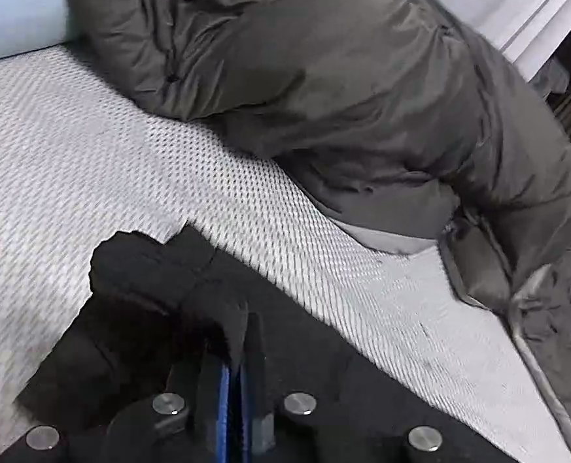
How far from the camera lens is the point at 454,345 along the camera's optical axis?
54.1cm

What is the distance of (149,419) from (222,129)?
1.525 feet

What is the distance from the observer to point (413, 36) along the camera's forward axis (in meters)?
0.439

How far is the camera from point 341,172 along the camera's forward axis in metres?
0.519

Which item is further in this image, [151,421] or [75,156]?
[75,156]

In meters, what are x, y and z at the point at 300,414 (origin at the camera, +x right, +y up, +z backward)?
(0.004, -0.037, -0.077)

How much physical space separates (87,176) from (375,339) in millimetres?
353

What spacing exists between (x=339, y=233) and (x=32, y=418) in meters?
0.426

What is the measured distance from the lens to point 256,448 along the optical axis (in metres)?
0.070

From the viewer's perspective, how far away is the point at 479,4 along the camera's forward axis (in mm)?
1377

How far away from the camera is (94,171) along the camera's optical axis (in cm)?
35.0

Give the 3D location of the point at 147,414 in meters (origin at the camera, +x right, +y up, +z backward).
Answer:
(-0.027, -0.037, -0.072)

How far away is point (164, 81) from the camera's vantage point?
446 mm

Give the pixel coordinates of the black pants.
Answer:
(141, 292)

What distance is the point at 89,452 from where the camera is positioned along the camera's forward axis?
0.208 ft

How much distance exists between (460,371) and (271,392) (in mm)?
519

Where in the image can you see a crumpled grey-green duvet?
[311,57]

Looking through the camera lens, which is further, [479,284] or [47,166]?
[479,284]

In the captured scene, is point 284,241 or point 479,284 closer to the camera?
point 284,241
